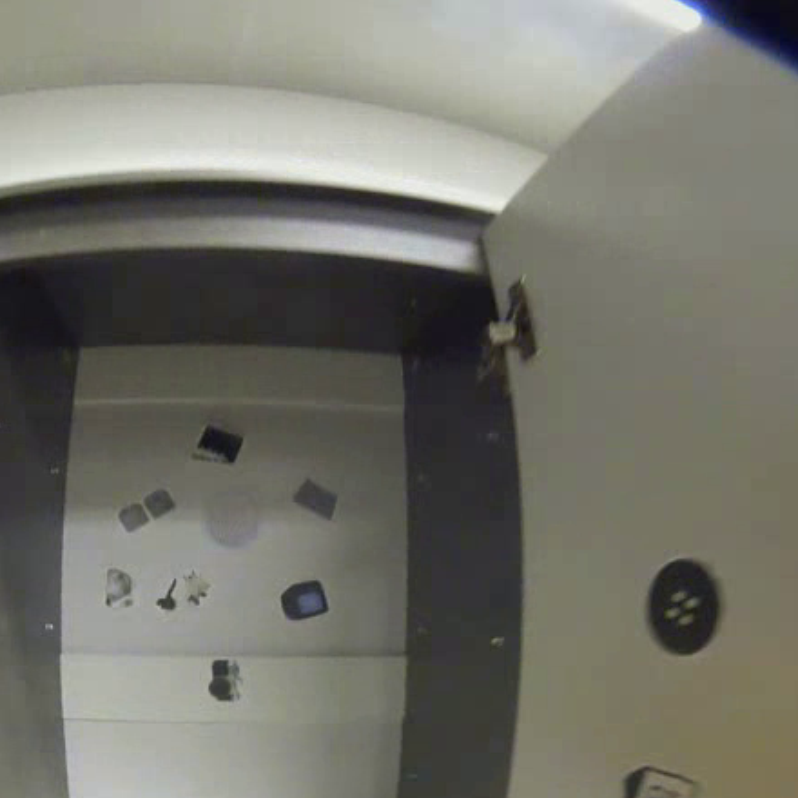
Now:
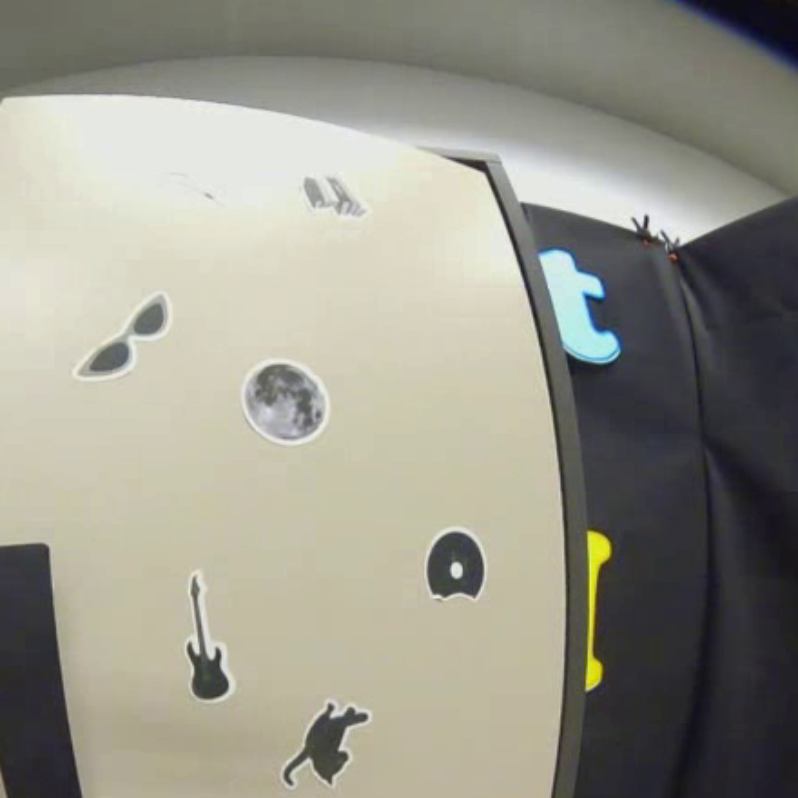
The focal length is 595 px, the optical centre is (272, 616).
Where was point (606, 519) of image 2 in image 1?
hidden
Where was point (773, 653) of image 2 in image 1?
hidden
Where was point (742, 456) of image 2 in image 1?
hidden
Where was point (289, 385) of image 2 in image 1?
moved
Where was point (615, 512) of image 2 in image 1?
hidden
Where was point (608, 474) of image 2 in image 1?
hidden
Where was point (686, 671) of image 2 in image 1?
hidden
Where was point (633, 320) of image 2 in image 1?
hidden
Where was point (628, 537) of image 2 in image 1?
hidden
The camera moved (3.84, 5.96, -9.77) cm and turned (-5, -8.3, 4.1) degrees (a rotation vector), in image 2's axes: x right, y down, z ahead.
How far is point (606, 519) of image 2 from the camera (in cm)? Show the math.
Match in image 1: hidden, so can't triangulate
Estimated depth ≈ 84.3 cm
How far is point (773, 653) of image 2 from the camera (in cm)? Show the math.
Match in image 1: hidden, so can't triangulate
Estimated depth ≈ 72.2 cm
